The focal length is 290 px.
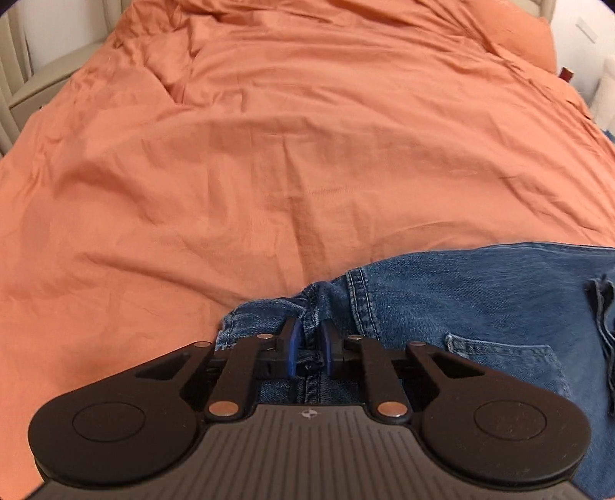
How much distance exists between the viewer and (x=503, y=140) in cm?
30.5

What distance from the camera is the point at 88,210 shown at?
0.540ft

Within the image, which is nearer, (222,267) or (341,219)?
(222,267)

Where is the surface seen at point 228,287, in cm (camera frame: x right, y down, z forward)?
(-4.6, 1.8, 15.9)

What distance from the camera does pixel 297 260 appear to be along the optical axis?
0.176 meters

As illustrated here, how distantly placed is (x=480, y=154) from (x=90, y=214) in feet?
1.193

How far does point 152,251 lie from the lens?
159 millimetres

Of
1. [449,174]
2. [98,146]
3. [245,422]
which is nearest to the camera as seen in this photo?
[245,422]

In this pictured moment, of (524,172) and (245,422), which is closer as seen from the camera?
(245,422)

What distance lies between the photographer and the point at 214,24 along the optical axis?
401mm

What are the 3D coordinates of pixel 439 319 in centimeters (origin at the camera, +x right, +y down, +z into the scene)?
(7.5, 3.7, 14.9)

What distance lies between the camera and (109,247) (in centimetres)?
15.4

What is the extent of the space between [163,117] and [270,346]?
23.8 cm

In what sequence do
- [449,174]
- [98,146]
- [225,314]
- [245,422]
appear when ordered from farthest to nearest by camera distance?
[449,174], [98,146], [225,314], [245,422]

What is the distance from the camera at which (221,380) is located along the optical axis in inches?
2.86

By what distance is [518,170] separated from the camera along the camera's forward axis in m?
0.260

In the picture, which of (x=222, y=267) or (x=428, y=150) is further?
(x=428, y=150)

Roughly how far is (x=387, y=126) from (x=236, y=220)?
169mm

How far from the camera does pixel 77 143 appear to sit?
0.650 feet

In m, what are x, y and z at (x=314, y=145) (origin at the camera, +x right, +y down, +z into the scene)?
(0.005, -0.090, 0.221)

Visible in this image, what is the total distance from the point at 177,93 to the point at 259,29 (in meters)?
0.233

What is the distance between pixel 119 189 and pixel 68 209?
50 millimetres

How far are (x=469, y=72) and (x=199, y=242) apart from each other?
0.605 m
